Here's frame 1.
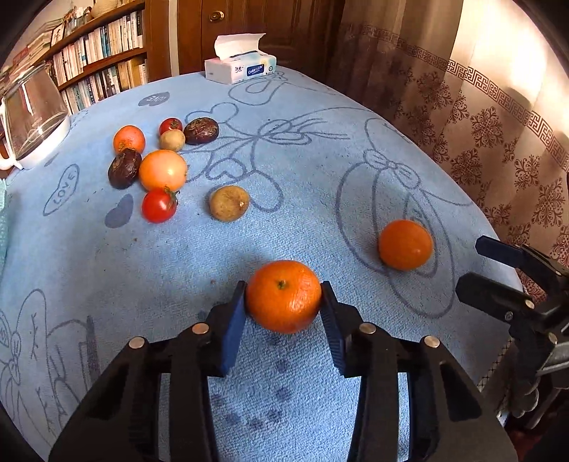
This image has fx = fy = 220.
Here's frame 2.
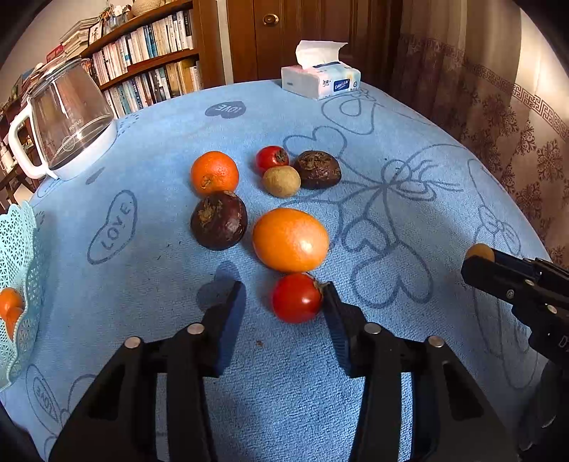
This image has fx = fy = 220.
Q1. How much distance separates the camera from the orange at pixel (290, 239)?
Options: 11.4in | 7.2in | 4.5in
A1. 4.5in

